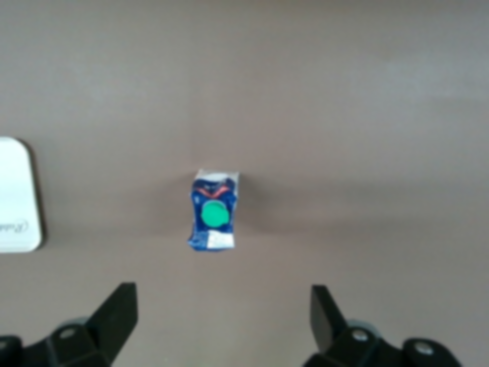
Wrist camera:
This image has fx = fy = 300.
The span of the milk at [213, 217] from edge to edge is 52 mm.
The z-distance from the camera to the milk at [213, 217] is 374 mm.
